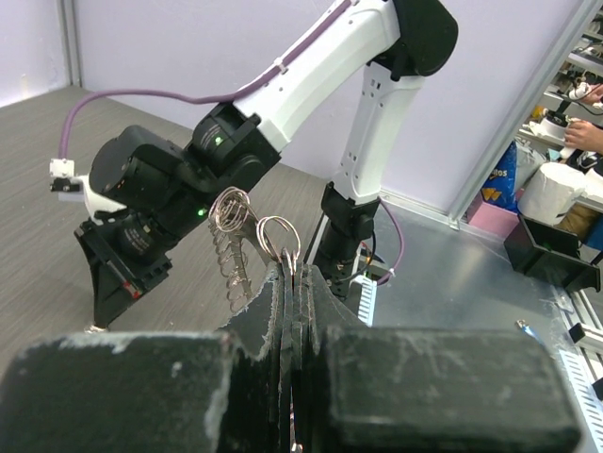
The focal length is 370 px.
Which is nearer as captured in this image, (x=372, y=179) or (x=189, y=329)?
(x=189, y=329)

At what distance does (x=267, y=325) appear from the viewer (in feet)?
0.271

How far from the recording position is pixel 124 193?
1.045 feet

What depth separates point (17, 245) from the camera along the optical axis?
50.7 centimetres

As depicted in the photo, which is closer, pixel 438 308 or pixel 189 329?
pixel 189 329

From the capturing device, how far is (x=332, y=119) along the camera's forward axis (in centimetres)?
82.9

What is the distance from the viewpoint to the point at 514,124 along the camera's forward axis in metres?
0.736

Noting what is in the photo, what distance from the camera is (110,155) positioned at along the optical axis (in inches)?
12.55

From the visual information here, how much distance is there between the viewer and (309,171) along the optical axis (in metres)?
0.908

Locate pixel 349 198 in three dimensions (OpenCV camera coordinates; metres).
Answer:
(0.069, -0.044, 0.548)

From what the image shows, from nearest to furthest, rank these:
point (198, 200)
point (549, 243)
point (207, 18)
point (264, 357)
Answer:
point (264, 357)
point (198, 200)
point (207, 18)
point (549, 243)

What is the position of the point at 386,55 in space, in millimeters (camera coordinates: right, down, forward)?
(95, -194, 413)

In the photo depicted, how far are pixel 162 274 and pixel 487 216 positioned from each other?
74.0 cm

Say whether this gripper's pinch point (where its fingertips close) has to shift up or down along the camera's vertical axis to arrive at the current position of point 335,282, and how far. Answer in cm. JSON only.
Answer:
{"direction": "down", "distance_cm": 7.0}

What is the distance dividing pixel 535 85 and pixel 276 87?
590mm

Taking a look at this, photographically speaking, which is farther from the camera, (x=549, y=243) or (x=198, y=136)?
(x=549, y=243)

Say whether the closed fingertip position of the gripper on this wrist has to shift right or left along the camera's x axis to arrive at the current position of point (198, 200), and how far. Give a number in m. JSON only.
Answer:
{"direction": "left", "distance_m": 0.099}

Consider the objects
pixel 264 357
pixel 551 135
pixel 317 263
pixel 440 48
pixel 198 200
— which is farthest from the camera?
pixel 551 135

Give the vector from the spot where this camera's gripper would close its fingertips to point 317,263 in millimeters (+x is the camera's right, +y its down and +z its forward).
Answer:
(30, 42, 482)

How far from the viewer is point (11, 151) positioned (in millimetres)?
654

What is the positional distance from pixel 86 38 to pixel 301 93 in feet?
2.577

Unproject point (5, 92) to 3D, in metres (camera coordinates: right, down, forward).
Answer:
(-0.627, -0.286, 0.772)

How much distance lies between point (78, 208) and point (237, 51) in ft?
1.513

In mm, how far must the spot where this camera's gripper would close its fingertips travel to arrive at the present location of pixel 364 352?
117

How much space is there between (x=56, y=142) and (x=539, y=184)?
1004mm

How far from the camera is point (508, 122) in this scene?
0.740 m

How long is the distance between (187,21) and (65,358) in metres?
0.910
